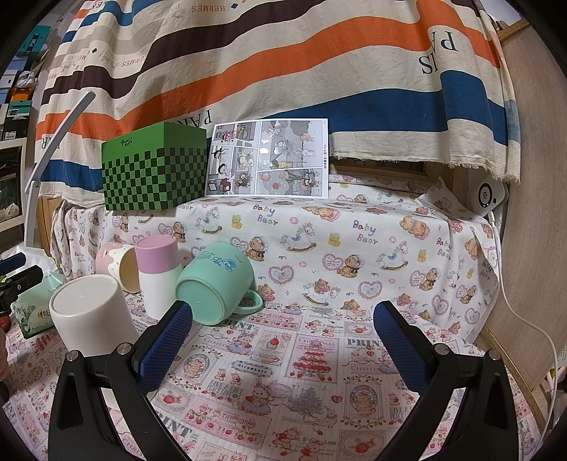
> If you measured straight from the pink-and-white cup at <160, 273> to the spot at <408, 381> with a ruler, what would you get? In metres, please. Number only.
0.282
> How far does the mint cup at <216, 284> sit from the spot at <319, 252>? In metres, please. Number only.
0.138
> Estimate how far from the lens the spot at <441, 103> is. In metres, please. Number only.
0.206
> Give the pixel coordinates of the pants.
not in view
